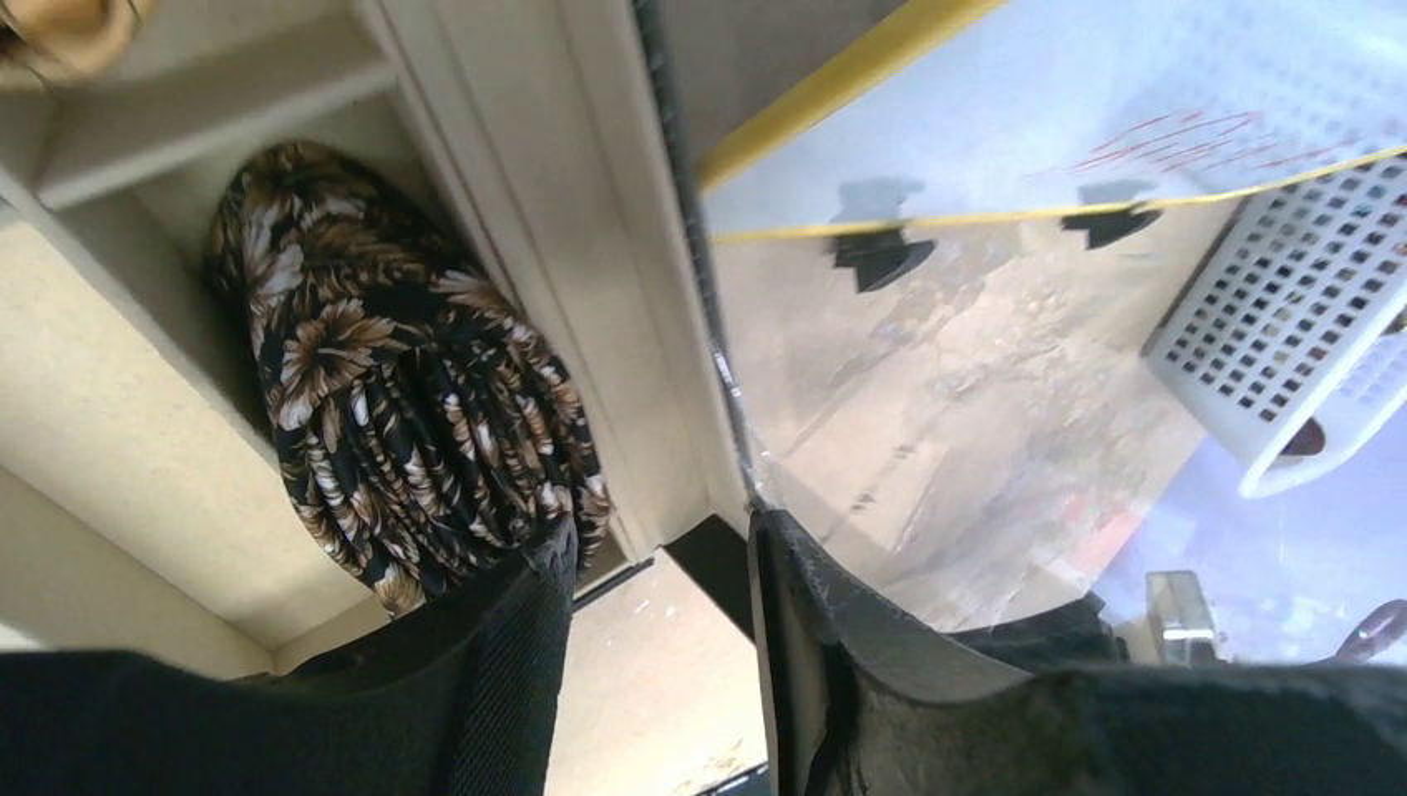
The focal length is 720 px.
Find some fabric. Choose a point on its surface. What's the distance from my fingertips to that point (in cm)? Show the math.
Where the fingertips would meet: pixel (676, 525), depth: about 14.8 cm
Fabric: pixel (432, 435), depth: about 16.5 cm
Ahead = object depth - fingertip depth = 16.5 - 14.8 = 1.7 cm
Right of the fingertips: about -5.8 cm
Down from the fingertips: about -1.8 cm
Straight-line distance = sqrt(ahead^2 + right^2 + down^2) = sqrt(1.7^2 + (-5.8)^2 + (-1.8)^2) = 6.3 cm
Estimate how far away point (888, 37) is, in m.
0.100
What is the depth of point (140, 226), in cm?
13.6
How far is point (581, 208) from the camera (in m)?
0.155
